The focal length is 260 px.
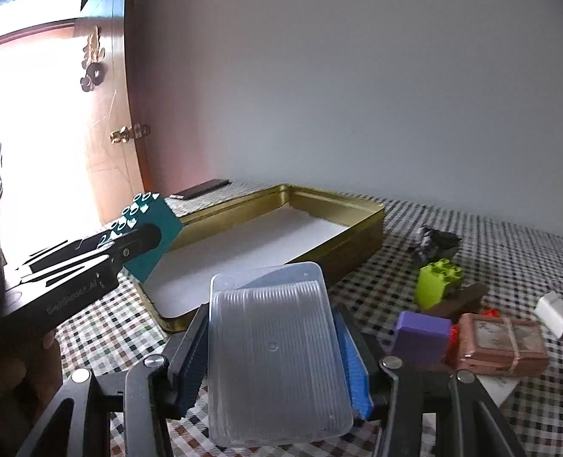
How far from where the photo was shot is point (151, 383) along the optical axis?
0.191 feet

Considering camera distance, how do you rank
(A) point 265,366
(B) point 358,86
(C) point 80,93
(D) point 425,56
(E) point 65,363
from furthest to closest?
(C) point 80,93 → (B) point 358,86 → (D) point 425,56 → (E) point 65,363 → (A) point 265,366

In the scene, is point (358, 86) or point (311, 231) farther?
point (358, 86)

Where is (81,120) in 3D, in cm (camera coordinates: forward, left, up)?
(97.2, 101.6, 57.5)

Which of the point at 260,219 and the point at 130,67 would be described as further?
the point at 130,67

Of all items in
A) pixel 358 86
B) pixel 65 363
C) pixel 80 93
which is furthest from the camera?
pixel 80 93

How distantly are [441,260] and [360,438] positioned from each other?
15.9 centimetres

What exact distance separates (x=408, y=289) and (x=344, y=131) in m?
0.360

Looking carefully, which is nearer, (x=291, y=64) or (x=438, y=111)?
(x=438, y=111)

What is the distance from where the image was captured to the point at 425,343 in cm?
13.1

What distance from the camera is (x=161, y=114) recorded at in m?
0.786

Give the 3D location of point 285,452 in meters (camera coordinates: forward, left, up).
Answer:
(0.102, -0.004, -0.120)

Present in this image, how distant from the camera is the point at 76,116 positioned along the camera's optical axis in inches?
37.49

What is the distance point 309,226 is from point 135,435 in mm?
336

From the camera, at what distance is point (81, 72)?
81.0cm

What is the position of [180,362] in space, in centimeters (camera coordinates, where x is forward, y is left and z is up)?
(7.1, 3.2, -4.3)

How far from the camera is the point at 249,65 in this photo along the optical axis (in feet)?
1.767

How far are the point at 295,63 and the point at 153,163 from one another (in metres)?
0.673

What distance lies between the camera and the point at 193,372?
0.246 feet

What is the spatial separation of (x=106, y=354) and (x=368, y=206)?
324 mm

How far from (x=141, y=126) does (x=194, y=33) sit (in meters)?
0.383

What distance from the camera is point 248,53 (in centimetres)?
52.6

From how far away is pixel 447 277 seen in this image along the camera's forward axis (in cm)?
17.3
